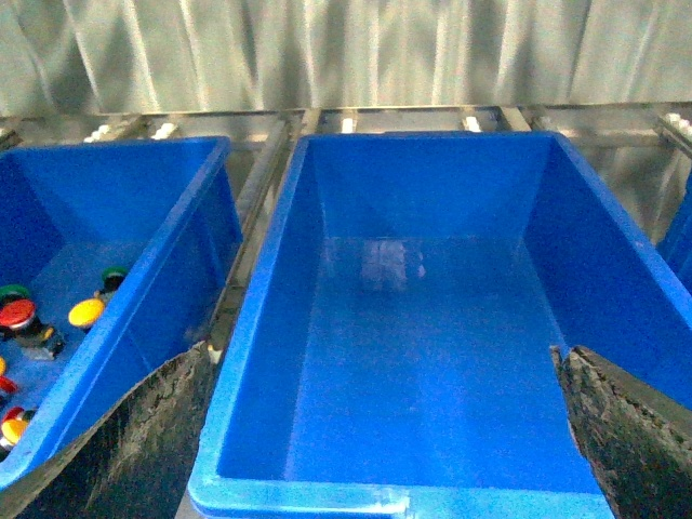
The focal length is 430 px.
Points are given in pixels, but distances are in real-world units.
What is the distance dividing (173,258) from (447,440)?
0.344 metres

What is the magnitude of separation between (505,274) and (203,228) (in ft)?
1.423

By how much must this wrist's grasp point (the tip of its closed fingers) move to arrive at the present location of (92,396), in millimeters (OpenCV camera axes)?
(-194, 74, 212)

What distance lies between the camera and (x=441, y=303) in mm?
601

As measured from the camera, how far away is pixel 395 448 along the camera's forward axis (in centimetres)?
43.3

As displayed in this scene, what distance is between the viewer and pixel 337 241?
28.59 inches

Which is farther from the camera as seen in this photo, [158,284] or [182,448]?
[158,284]

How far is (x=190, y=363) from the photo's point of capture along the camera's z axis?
0.092 metres

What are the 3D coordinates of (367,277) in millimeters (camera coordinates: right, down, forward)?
(31, 19, 654)

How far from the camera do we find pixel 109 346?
1.101 ft

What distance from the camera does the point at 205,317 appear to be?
21.57 inches

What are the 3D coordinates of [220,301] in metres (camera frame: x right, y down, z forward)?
(-0.166, 0.047, 0.563)

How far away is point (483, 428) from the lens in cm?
44.5

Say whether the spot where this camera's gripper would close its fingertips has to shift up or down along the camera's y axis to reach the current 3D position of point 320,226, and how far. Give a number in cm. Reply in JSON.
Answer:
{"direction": "up", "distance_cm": 8.5}

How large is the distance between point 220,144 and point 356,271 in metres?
0.278

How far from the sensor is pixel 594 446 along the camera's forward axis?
89 millimetres

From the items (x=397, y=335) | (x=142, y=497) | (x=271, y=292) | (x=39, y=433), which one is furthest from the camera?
(x=397, y=335)

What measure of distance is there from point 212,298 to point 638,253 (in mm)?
485

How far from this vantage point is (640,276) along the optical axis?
1.264 ft

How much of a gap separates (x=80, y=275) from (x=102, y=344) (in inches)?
16.93

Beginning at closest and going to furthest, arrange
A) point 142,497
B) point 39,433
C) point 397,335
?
point 142,497 → point 39,433 → point 397,335

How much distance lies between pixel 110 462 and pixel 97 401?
298mm

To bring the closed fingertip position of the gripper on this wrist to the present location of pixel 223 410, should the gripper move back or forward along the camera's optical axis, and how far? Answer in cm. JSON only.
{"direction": "forward", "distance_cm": 17.7}

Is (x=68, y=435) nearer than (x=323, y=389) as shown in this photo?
Yes

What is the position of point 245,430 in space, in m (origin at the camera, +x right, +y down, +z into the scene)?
(-0.072, 0.119, 0.306)

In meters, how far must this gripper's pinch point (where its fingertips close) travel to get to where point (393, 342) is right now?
0.461

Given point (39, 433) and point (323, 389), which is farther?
point (323, 389)
